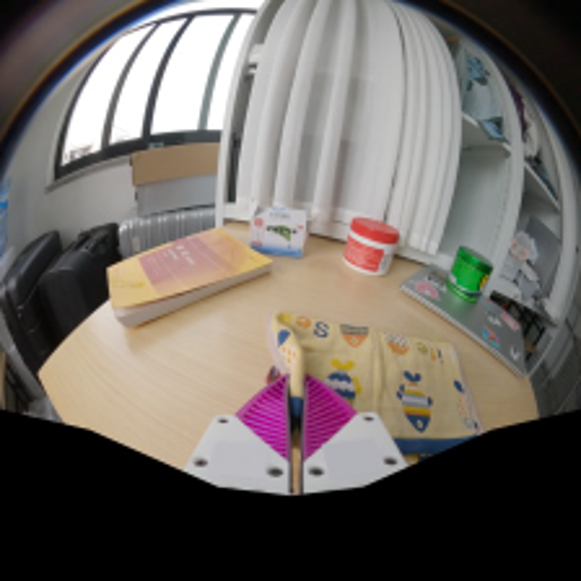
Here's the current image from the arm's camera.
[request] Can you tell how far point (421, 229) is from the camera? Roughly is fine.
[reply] 17 inches
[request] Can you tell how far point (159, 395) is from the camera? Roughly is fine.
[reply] 6 inches
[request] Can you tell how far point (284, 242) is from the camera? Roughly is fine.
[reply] 16 inches
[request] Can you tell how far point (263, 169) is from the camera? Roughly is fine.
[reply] 16 inches
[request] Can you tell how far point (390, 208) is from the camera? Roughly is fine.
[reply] 17 inches
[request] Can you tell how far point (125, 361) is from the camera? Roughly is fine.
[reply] 7 inches
